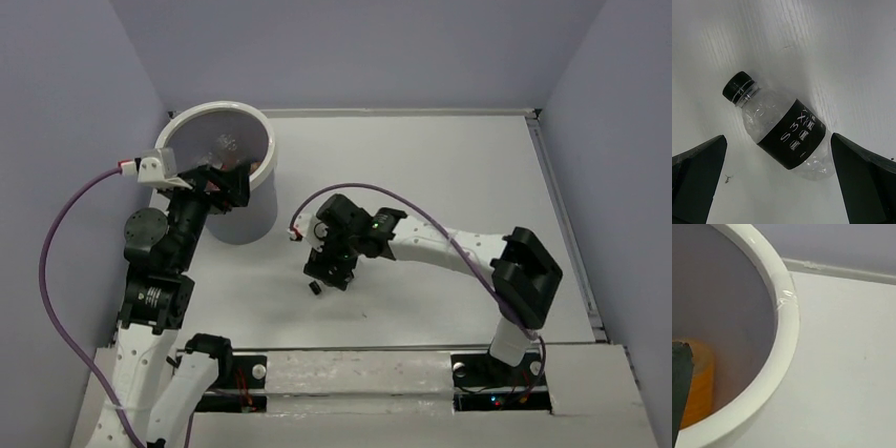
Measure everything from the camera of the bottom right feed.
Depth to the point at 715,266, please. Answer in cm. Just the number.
37.1
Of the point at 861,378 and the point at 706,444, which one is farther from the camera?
point at 861,378
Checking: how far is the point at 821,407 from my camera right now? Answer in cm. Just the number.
60.2
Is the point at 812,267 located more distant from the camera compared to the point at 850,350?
yes
